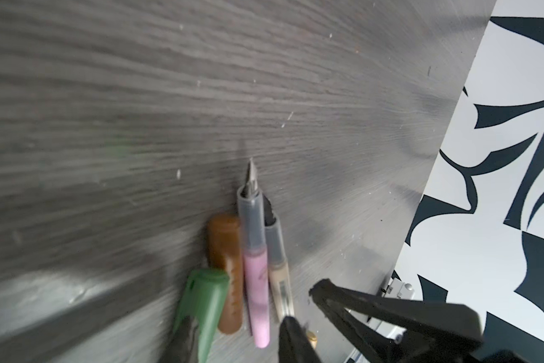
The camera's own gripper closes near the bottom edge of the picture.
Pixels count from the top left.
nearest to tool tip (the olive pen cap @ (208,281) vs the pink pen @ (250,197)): the olive pen cap
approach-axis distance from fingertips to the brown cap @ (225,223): 0.027m
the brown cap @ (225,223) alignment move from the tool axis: 0.003m left and 0.023m up
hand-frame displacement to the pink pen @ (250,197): 0.007m right, 0.029m up and 0.035m forward
